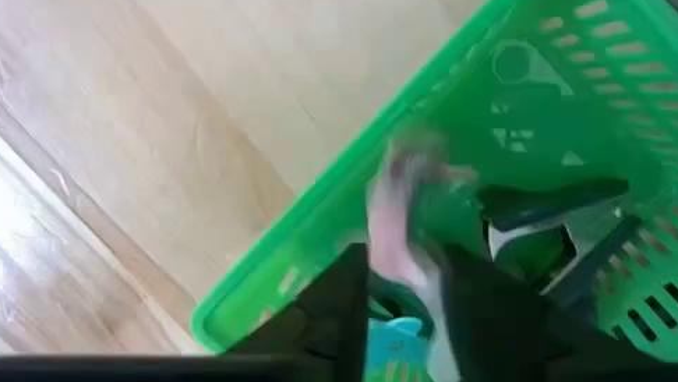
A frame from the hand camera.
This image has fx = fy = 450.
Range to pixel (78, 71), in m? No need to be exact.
0.18 metres

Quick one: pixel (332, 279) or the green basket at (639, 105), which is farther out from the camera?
the green basket at (639, 105)

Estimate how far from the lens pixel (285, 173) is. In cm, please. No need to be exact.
18 centimetres

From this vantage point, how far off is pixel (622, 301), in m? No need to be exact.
0.15 metres

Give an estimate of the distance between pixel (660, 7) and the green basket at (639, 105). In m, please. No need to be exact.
0.05 metres

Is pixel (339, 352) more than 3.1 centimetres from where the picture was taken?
yes

